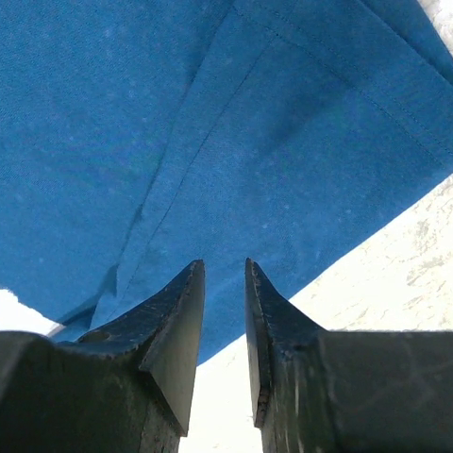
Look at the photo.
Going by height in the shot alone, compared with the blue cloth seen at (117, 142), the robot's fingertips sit lower.
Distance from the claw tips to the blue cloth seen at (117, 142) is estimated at 8 cm.
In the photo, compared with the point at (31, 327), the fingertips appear higher.
